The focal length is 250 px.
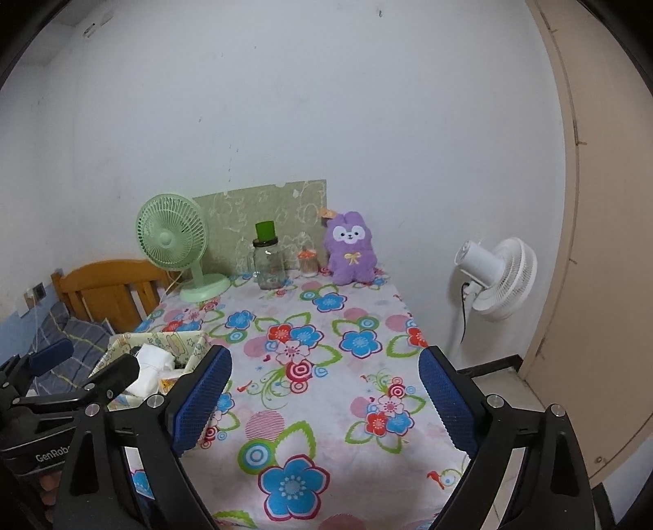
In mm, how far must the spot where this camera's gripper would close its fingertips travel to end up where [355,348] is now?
338

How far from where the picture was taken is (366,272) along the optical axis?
0.684 meters

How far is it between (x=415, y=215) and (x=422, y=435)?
0.670 meters

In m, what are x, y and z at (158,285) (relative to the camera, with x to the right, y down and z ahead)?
(-0.651, 0.024, 0.834)

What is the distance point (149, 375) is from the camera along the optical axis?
275 millimetres

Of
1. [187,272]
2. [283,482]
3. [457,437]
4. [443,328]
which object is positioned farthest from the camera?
[443,328]

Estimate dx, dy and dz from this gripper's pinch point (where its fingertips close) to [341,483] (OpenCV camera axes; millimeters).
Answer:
(19, 200, 92)

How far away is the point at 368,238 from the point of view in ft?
2.328

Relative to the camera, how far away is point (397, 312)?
0.548 m

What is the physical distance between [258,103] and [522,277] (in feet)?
3.032

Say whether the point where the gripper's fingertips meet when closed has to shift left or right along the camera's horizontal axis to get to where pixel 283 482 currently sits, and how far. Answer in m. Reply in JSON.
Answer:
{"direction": "left", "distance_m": 0.049}

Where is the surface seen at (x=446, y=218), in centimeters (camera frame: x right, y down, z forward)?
(41.6, -20.9, 77.0)

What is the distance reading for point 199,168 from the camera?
26.84 inches

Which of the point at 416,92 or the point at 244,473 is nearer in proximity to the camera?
the point at 244,473

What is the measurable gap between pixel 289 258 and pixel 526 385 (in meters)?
1.421

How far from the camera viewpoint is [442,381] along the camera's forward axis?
86 millimetres

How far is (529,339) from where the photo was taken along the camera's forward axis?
103.2cm

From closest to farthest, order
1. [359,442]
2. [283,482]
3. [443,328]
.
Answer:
[283,482] → [359,442] → [443,328]

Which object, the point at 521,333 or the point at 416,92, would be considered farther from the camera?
the point at 521,333

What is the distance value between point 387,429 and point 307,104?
0.804 meters

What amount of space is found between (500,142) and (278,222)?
2.816 feet

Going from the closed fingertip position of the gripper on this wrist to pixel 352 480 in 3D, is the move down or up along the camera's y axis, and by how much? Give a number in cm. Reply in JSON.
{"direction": "down", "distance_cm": 19.8}

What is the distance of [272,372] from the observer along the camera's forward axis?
1.336 feet

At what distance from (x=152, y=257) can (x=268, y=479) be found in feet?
1.989

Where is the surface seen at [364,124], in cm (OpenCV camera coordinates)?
(12.1, -46.5, 64.7)

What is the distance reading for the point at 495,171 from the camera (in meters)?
0.691

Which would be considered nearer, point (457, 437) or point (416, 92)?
point (457, 437)
